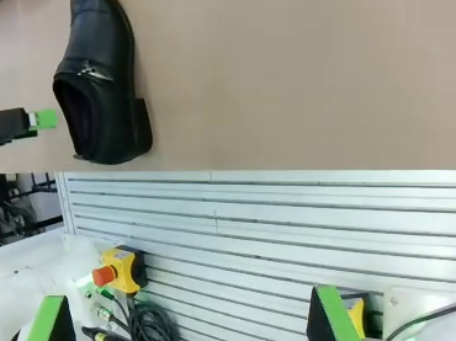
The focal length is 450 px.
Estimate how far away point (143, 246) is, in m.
0.902
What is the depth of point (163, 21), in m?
0.530
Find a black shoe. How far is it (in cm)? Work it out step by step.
Pixel: (94, 78)
Endpoints: (54, 77), (133, 62)
Size in the image = sqrt((133 - 54)**2 + (77 - 62)**2) = 80 px
Real size ~ 10.4 cm
Distance from the camera = focal length * real size / size in the image = 450 * 10.4 / 80 = 58.5 cm
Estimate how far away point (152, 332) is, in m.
0.919
